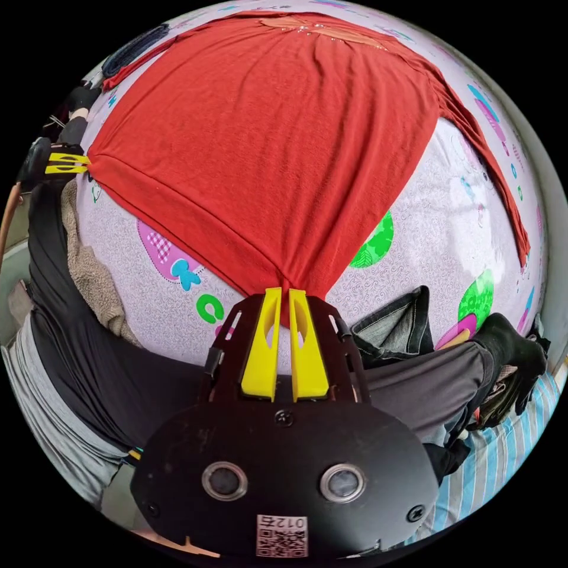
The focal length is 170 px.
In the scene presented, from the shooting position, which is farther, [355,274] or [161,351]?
[161,351]

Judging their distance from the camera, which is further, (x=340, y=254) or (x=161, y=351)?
(x=161, y=351)

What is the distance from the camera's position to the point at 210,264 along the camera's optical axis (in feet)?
0.787

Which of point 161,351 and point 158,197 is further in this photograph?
point 161,351

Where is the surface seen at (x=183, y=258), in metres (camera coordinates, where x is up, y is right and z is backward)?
(0.050, -0.165, -0.243)

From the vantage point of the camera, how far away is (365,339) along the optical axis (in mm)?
267

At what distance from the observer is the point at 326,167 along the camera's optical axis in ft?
0.583

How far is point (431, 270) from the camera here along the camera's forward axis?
21.9cm

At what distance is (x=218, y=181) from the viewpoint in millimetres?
195

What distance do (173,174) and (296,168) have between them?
0.626 ft

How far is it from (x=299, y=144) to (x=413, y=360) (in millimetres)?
410

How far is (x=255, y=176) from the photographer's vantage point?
0.190m

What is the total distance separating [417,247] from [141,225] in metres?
0.477

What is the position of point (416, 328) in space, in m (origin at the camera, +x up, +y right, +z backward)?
(-0.070, 0.235, -0.235)

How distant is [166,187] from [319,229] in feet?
0.815

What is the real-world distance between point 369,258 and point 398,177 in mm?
131

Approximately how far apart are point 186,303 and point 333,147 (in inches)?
13.42

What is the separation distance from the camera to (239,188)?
19.8 centimetres

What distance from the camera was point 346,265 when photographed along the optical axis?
223 mm

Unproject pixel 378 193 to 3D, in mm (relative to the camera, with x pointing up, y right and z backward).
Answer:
(131, 131, -184)

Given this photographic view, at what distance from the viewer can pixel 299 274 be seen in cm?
22.7
